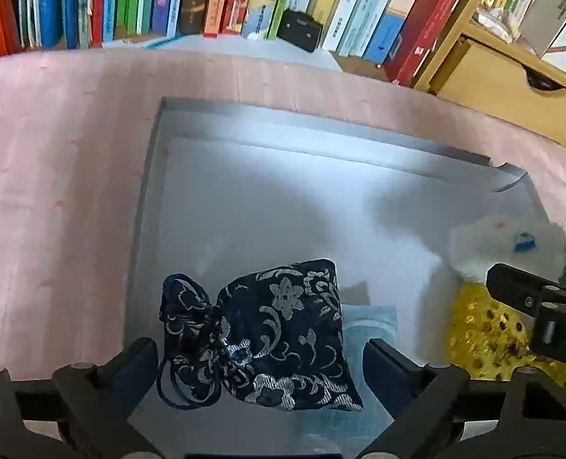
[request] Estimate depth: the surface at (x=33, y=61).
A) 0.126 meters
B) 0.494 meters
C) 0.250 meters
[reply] C) 0.250 meters
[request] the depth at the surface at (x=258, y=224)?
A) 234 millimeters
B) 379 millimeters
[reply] A) 234 millimeters
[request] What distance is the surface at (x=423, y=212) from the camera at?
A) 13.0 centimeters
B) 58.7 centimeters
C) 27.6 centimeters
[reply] C) 27.6 centimeters
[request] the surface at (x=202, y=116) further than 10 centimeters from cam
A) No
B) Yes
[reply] B) Yes
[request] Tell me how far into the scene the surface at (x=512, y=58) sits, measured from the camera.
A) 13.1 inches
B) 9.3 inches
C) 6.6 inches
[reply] A) 13.1 inches
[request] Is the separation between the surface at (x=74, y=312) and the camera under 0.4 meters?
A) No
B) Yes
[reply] B) Yes
